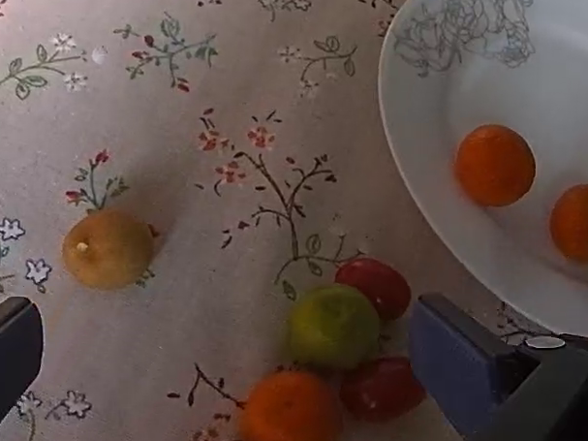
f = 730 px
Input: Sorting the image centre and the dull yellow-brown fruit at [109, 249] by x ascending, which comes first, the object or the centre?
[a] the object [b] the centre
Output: a
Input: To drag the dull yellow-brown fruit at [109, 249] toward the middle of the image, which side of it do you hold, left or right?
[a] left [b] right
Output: b
